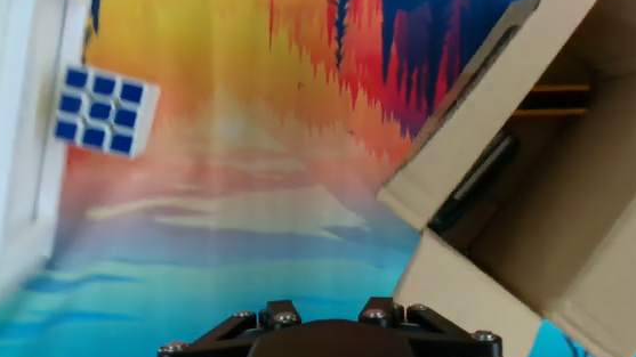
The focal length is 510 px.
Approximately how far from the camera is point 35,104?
1.221 feet

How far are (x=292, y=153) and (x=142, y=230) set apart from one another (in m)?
0.141

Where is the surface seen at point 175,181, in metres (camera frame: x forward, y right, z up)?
(0.434, -0.119, -0.003)

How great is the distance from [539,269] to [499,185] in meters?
0.108

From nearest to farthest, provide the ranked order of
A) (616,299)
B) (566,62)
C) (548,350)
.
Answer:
(616,299) → (566,62) → (548,350)

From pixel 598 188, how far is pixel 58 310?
0.438 m

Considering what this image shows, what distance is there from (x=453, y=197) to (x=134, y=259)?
27.6 centimetres

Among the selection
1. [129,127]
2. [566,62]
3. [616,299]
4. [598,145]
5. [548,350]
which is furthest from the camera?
[548,350]

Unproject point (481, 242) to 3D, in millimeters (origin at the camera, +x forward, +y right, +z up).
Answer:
(459, 146, -57)

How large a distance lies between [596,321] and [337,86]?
0.262 m

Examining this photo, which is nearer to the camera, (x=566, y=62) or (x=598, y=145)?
(x=598, y=145)

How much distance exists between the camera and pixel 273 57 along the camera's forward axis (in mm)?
429

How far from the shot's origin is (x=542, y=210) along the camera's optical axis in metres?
0.413

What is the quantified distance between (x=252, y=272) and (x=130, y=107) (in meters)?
0.176

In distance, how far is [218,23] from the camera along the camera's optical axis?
1.374ft

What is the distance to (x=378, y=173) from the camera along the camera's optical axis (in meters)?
0.459

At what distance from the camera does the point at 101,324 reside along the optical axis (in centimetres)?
44.5

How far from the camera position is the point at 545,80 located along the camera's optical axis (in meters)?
0.463

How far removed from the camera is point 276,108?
436 mm

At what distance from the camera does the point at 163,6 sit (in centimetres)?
41.1

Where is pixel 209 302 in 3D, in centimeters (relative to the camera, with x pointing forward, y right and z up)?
(45.5, -9.5, -10.9)

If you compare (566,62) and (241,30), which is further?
(566,62)

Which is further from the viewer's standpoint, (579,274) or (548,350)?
(548,350)
